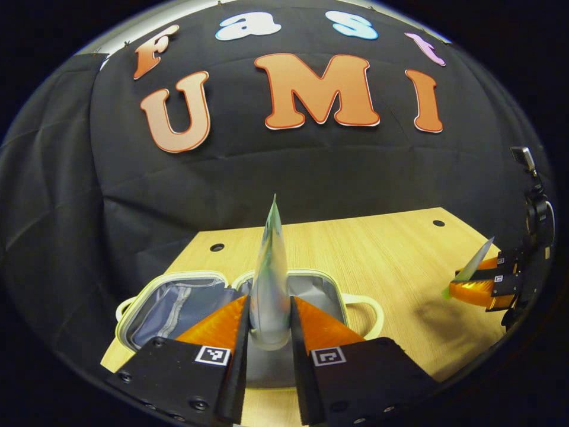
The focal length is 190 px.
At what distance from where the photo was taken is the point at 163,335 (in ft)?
0.831

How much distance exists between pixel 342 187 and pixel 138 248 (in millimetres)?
981

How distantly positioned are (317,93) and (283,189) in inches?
15.35

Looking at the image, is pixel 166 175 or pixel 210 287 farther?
pixel 166 175

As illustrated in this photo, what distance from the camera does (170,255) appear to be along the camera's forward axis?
80.2 centimetres

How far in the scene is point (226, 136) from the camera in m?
0.550

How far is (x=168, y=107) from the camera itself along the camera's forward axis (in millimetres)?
483

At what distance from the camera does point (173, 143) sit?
55.7 cm

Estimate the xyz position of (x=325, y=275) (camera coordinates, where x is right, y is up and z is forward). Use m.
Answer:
(0.088, -0.148, 0.376)

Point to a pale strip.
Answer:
[130, 29]

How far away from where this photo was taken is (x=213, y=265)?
57.5 centimetres

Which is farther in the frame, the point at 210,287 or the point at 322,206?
the point at 322,206

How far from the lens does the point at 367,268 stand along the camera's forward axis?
464mm

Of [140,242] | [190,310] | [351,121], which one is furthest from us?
[140,242]

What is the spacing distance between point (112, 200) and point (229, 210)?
0.605 m

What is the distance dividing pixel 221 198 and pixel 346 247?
1.609 feet

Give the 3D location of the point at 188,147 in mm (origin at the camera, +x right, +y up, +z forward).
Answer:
(-331, 267, 569)

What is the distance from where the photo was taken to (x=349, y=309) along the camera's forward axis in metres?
0.343

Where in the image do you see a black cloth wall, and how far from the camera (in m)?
(259, 178), 0.640 m
